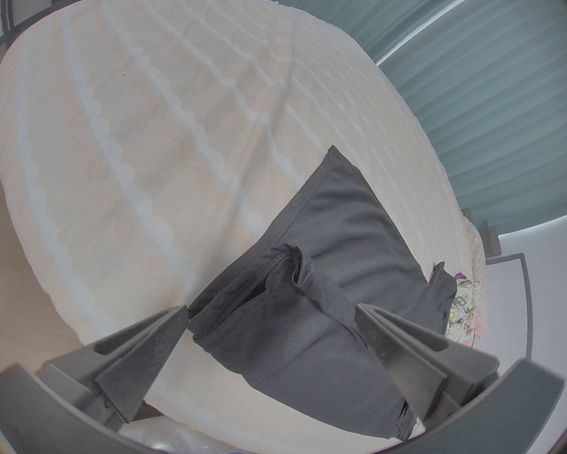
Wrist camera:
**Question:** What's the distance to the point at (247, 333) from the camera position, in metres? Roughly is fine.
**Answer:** 0.13 metres.

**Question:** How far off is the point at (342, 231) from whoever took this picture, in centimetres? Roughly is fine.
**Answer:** 22 centimetres.

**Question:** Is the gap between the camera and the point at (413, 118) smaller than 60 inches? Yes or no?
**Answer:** Yes.

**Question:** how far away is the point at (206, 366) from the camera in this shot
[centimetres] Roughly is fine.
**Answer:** 11 centimetres.

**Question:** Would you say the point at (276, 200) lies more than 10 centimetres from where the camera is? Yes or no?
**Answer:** Yes.

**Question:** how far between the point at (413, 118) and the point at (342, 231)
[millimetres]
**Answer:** 1029 millimetres.

